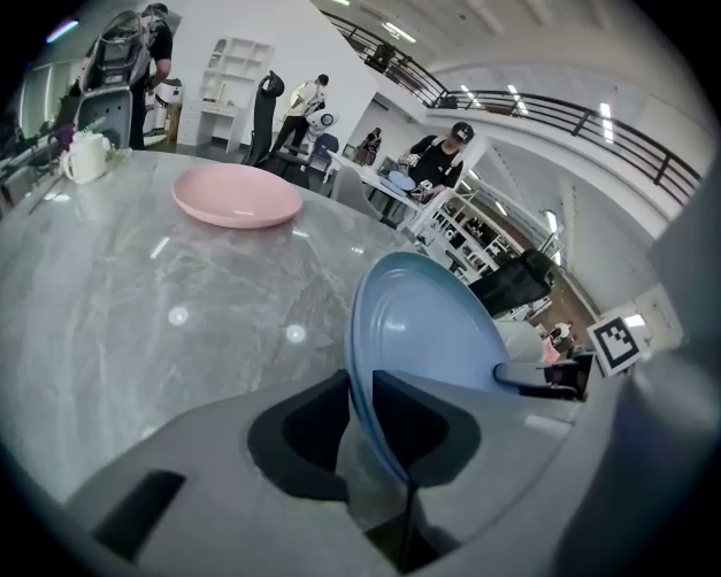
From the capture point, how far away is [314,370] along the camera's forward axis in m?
0.181

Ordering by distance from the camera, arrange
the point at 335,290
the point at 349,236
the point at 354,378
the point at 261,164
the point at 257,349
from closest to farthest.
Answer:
the point at 354,378
the point at 257,349
the point at 335,290
the point at 349,236
the point at 261,164

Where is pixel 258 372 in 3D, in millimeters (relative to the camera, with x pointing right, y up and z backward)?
(-102, -85, -148)

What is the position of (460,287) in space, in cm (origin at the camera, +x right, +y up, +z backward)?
(13.0, 0.0, -20.8)

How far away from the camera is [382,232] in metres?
0.530

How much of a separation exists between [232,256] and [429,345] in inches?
10.71

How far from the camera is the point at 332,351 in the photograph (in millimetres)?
208

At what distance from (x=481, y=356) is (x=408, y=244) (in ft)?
1.552

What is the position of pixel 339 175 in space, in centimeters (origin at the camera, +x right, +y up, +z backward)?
(-9.2, 50.7, -68.8)

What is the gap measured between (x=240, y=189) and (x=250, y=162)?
40.87 inches

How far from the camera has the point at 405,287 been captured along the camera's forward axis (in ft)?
0.555

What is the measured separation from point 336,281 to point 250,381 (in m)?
0.193

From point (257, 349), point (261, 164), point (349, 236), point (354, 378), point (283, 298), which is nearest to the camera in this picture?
point (354, 378)

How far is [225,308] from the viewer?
16.6 cm

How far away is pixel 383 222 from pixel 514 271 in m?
1.059

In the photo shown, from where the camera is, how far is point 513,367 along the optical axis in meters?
0.162

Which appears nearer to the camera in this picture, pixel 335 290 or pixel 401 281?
pixel 401 281

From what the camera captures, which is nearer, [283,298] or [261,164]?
[283,298]

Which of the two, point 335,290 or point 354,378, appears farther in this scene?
point 335,290

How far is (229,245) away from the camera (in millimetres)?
217

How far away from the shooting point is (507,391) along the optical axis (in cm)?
15.9

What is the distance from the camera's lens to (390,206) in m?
1.329

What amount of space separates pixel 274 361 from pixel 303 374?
1.32 inches
